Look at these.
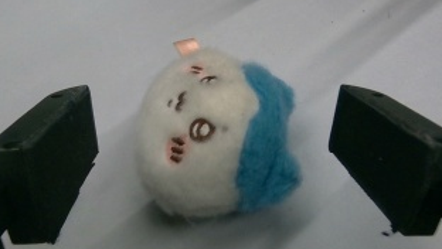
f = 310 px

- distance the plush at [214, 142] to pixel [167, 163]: 0.6 inches
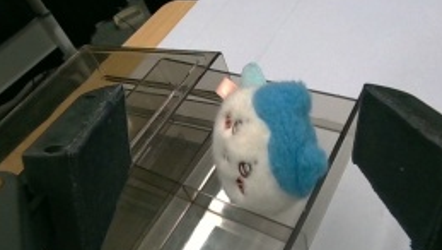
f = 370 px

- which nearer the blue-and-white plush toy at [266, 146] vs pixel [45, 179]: pixel [45, 179]
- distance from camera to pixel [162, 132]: 7.8 inches
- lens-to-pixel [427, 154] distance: 3.2 inches
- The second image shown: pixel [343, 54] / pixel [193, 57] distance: 7.1 inches
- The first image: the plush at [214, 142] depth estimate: 3.7 inches
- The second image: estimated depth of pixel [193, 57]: 9.1 inches
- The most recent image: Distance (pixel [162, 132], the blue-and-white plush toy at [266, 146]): 2.5 inches
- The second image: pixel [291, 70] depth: 14.1 inches
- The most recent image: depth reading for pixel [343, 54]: 13.9 inches
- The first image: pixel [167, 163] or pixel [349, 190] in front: pixel [167, 163]
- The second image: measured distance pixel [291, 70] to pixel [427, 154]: 11.2 inches
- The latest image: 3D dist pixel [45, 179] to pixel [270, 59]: 12.9 inches
